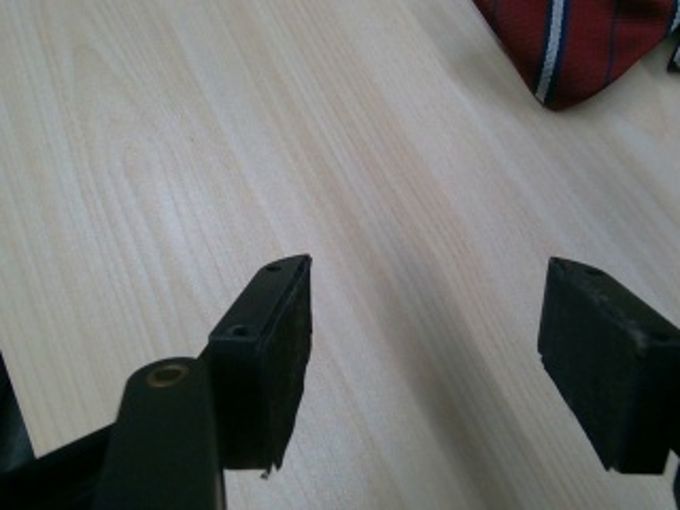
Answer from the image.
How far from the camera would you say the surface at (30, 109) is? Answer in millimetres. 192 mm
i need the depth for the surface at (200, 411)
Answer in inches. 2.4 in
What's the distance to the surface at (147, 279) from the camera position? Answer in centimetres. 17.0 cm
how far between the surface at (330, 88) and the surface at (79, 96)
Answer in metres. 0.100 m
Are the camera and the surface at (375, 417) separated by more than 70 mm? yes
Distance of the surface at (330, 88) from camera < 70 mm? no
